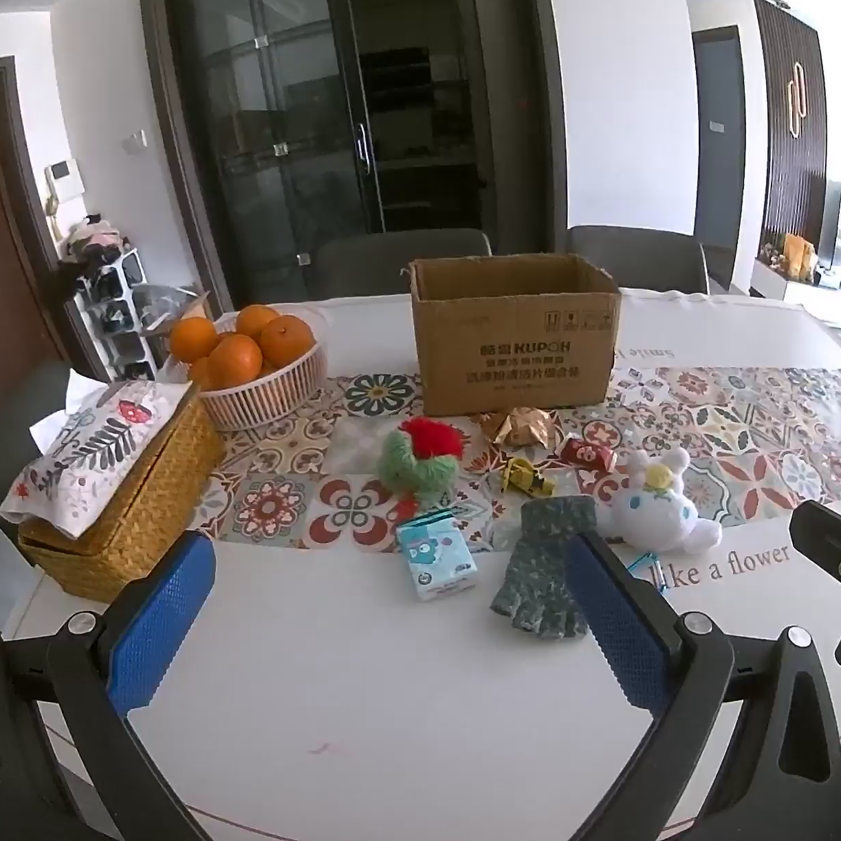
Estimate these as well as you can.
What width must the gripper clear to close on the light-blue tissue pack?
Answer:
The light-blue tissue pack: about 0.051 metres.
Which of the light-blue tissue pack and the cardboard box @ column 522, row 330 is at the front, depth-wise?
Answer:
Closer: the light-blue tissue pack
